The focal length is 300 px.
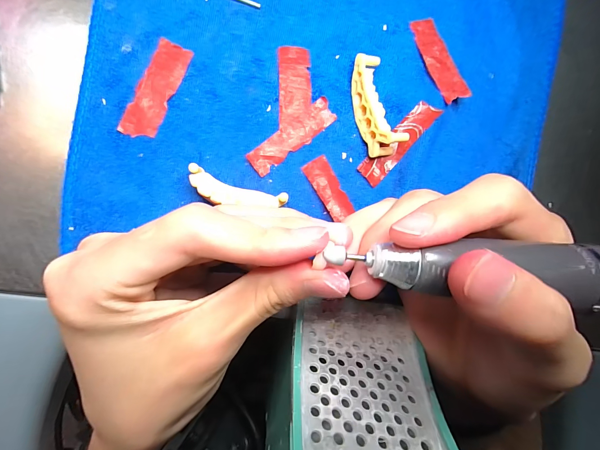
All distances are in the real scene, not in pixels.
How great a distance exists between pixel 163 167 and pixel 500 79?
0.220 meters

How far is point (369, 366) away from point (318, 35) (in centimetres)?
19.4

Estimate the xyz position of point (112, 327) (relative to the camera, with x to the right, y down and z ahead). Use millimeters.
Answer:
(-64, 35, 103)

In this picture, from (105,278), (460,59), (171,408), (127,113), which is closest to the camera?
(105,278)

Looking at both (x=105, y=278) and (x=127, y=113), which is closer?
(x=105, y=278)

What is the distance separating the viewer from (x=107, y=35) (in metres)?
0.168

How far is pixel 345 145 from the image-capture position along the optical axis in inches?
7.28

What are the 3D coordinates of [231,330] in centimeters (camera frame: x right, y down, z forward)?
(-2.6, 4.0, 11.4)

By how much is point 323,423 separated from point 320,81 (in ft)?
0.600

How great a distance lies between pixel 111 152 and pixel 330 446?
0.602 ft

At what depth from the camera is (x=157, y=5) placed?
0.571ft

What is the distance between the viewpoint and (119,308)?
0.331 feet

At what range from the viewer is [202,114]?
0.175 m

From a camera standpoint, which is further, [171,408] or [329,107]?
[329,107]

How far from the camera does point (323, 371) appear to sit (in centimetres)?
15.3

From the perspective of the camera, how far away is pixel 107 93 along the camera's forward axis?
0.552 ft

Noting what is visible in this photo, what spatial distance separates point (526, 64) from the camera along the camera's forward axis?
0.200 m

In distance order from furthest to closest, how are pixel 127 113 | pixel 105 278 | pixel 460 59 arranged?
pixel 460 59
pixel 127 113
pixel 105 278

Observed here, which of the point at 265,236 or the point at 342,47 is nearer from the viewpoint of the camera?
the point at 265,236

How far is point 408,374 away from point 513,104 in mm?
183

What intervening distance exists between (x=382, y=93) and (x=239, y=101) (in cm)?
8.8

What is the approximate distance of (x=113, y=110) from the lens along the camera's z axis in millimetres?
169

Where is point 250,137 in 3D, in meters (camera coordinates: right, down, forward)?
(-0.030, -0.052, 0.178)
